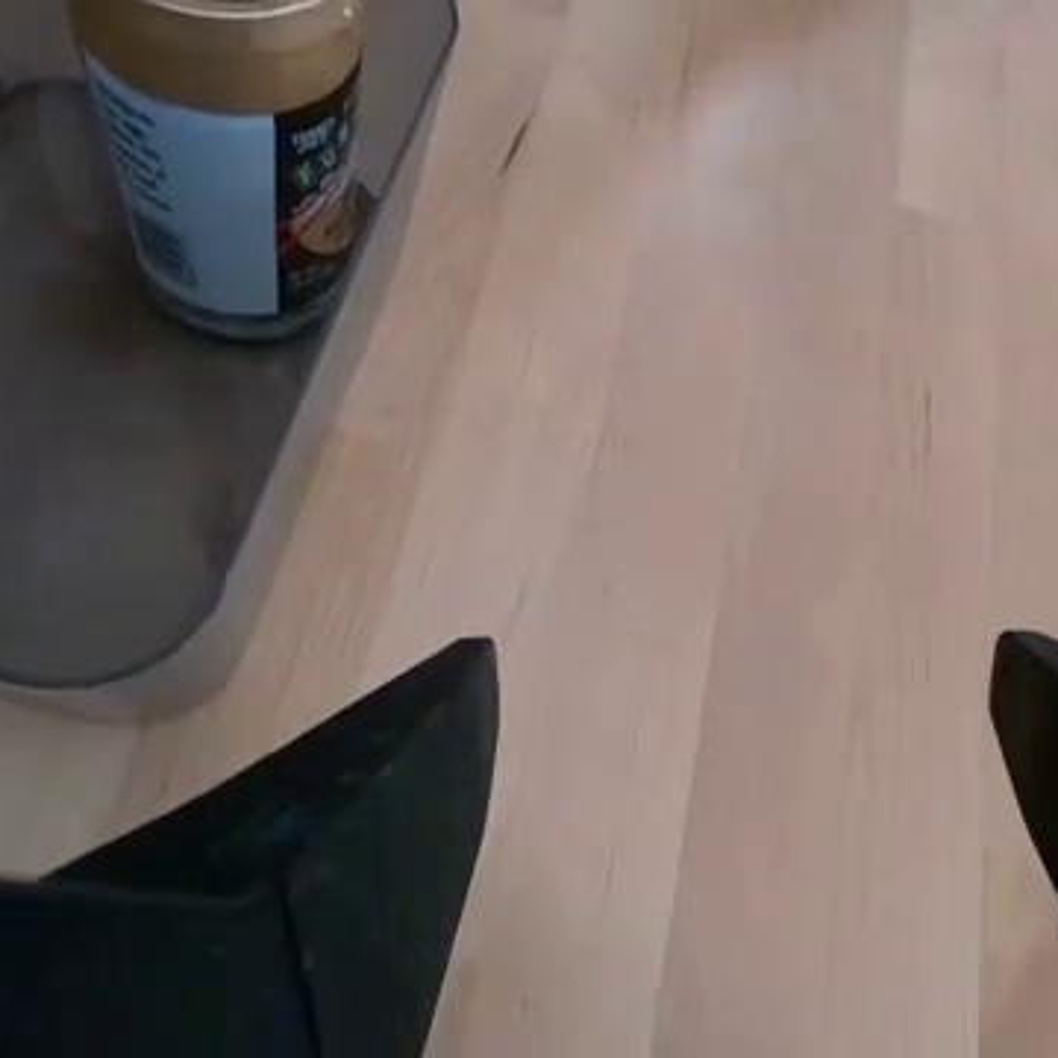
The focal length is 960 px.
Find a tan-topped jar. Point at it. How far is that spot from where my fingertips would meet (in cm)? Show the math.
Where the fingertips would meet: at (739, 685), depth ≈ 10.9 cm
Tan-topped jar: at (221, 74), depth ≈ 18.5 cm
Ahead = object depth − fingertip depth = 18.5 − 10.9 = 7.6 cm
Right of the fingertips ≈ -9.4 cm
Down from the fingertips ≈ -10.6 cm
Total distance = √(ahead² + right² + down²) = √(7.6² + (-9.4)² + (-10.6)²) = 16.1 cm
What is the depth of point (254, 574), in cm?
25.2
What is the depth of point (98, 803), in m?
0.223
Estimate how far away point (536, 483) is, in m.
0.287
